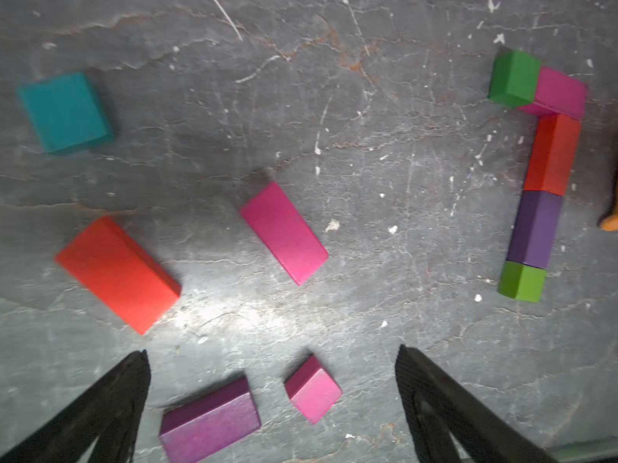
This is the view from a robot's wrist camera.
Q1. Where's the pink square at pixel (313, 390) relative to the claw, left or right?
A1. The answer is right.

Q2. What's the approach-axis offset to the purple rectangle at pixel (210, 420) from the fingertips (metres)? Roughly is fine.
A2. The purple rectangle at pixel (210, 420) is 0.03 m ahead.

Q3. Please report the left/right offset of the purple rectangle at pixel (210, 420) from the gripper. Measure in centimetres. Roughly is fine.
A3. Looks like 4 cm to the left.

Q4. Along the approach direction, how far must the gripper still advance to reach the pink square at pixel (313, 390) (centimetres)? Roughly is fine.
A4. About 5 cm, forward only.

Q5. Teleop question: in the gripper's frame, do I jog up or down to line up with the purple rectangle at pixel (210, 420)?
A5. For pointing at the purple rectangle at pixel (210, 420), the required vertical shift in the end effector's frame is down.

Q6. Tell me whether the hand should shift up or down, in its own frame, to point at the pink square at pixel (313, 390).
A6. In the end effector's frame, the vertical direction toward the pink square at pixel (313, 390) is down.

